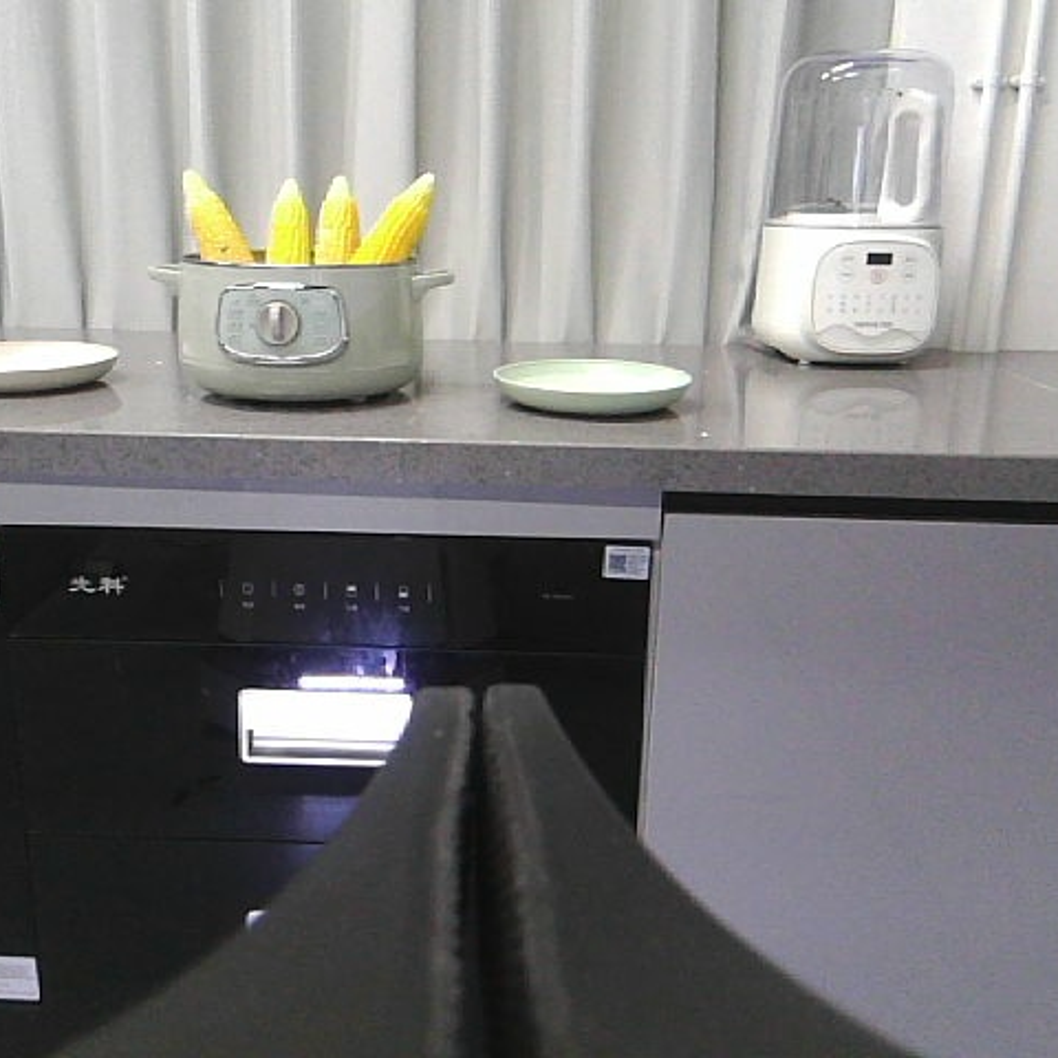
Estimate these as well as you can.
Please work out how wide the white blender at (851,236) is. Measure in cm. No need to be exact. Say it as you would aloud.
twenty-one centimetres
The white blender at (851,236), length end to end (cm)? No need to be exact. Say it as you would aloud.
thirty-six centimetres
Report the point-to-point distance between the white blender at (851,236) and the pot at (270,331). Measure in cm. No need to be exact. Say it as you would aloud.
seventy centimetres
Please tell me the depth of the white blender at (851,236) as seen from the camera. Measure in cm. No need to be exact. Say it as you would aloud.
one hundred twenty-eight centimetres
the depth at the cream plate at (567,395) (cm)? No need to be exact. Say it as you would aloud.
one hundred one centimetres
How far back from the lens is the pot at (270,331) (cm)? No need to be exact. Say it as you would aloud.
ninety-nine centimetres
